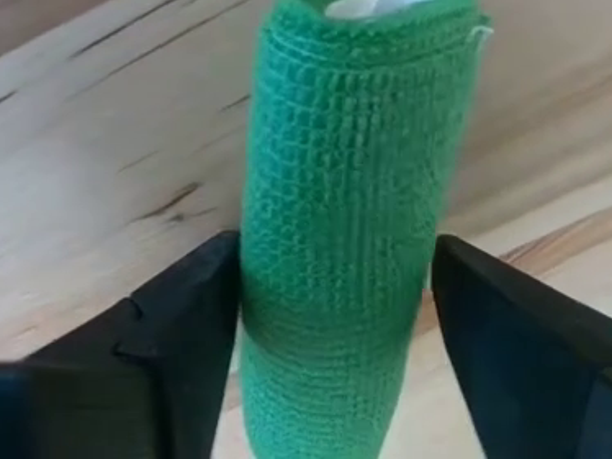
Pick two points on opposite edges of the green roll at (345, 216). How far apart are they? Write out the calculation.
Physical size ~ 3.5 cm
Endpoints: (244, 190), (435, 239)
Size in pixels = sqrt((435 - 244)**2 + (239 - 190)**2) = 197 px
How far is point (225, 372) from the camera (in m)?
0.092
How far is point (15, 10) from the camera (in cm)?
7.9
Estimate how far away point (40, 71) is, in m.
0.085
